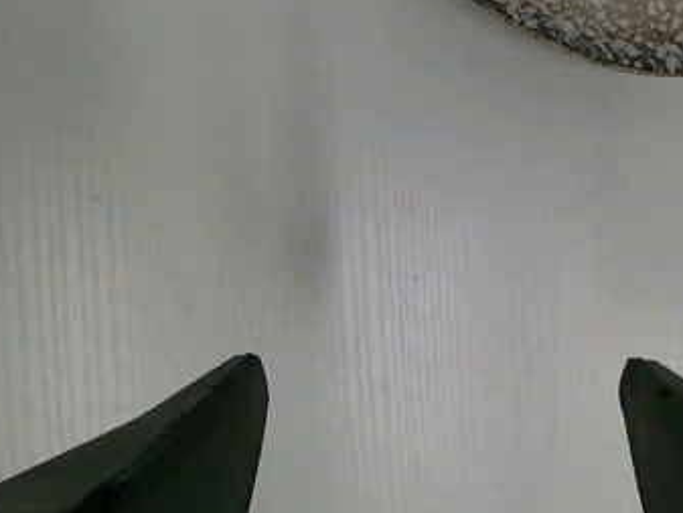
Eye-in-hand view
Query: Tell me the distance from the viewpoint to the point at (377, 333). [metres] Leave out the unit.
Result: 0.327
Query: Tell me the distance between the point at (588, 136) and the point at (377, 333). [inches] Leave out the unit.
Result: 4.8
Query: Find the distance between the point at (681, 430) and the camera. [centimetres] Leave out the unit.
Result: 10.9
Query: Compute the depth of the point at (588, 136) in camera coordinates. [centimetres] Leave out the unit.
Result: 32.8
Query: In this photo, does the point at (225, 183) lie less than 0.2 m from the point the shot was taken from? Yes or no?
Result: No.
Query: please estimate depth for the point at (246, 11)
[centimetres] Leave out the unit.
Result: 30.7
